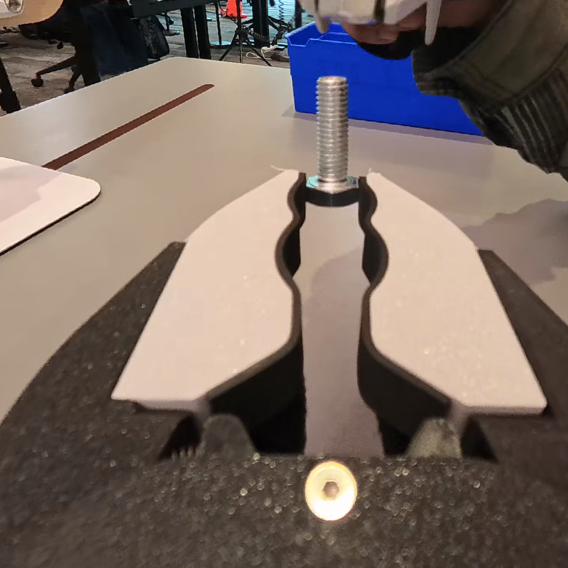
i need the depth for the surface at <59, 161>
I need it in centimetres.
Approximately 45.1 cm.

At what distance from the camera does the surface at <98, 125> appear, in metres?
Approximately 0.524 m.

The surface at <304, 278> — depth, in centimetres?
It's about 30.1 cm away.

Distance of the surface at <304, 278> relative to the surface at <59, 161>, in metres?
roughly 0.318 m

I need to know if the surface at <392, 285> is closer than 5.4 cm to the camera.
No.

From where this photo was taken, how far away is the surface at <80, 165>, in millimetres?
I'd say 440 mm.

